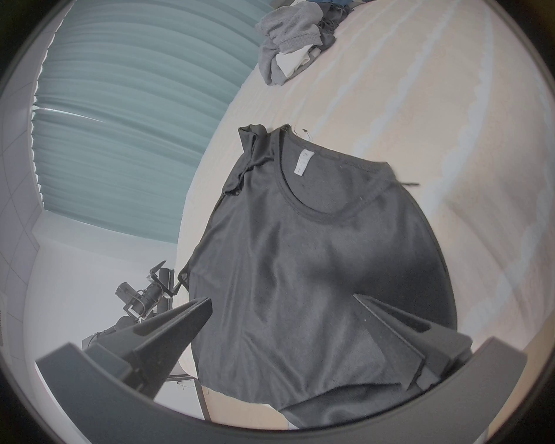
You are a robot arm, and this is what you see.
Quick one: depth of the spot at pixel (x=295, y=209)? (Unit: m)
0.167 m
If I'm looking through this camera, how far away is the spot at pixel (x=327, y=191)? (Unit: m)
0.140 m
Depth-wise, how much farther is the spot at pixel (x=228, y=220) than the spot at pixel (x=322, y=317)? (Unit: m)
0.193 m
